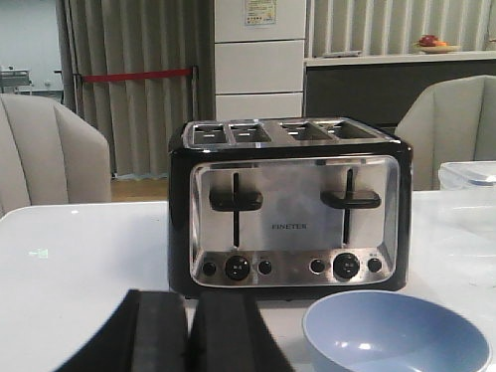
**For a two-finger grasp, how wide is the toaster near (288, 209) (centimeters)?**
24.9 centimeters

**Now find how far the blue bowl near (395, 353) is from the toaster near (288, 209). Use centimeters.**
16.9 centimeters

**For my depth test, please say which of the toaster near (288, 209) and the blue bowl near (395, 353) is the farther object.**
The toaster

